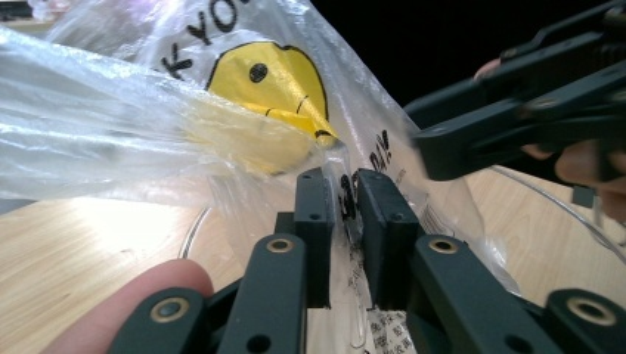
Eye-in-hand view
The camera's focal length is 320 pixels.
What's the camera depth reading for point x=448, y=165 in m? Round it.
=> 0.13
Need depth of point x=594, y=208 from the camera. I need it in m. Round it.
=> 0.39
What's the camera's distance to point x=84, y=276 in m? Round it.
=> 0.30
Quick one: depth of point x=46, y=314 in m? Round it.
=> 0.27
